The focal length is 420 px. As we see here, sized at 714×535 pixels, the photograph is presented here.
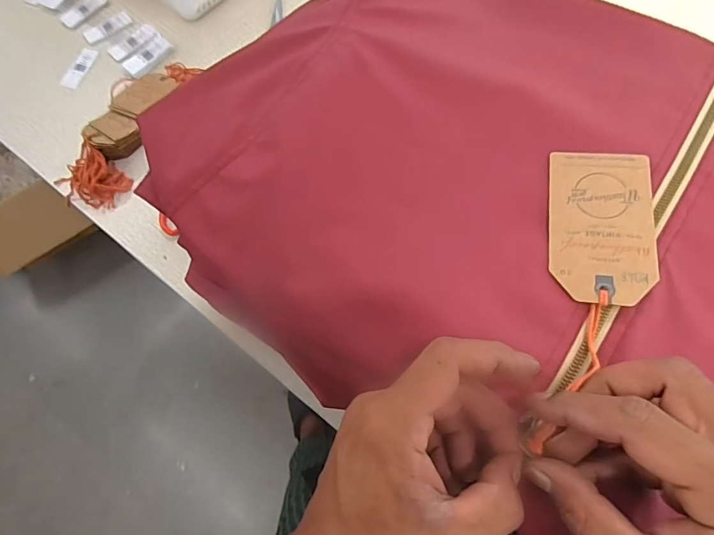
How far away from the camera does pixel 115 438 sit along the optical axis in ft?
3.85

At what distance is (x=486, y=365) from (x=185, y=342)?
127.3cm

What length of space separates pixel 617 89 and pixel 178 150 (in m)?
0.31

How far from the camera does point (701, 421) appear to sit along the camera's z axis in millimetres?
174

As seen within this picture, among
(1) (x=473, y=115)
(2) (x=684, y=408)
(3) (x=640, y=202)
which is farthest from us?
(1) (x=473, y=115)

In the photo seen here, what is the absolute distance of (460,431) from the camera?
23.0 centimetres

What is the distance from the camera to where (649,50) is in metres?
0.31

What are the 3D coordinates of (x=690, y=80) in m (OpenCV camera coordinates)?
(0.232, -0.130, 0.296)

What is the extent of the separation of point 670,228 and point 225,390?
1230mm

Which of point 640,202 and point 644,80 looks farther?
point 644,80

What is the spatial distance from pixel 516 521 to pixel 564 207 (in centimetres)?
18.0

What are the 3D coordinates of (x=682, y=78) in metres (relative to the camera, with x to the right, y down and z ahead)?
(0.228, -0.133, 0.298)

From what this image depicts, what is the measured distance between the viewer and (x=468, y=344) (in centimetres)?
19.7

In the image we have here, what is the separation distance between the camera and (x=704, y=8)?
2.889ft

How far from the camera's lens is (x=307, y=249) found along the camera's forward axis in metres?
0.27

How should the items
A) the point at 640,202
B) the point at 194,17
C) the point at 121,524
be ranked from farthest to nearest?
the point at 121,524 → the point at 194,17 → the point at 640,202

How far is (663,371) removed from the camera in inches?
7.34

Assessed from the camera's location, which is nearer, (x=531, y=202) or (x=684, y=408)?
(x=684, y=408)

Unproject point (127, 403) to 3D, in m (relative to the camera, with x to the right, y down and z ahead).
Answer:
(-0.659, 0.389, 1.219)

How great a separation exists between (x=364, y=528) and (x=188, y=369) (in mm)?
1238

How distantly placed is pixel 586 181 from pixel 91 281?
1545 millimetres

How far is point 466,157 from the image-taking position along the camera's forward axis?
0.29 metres

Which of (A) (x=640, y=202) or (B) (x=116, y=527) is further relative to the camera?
(B) (x=116, y=527)
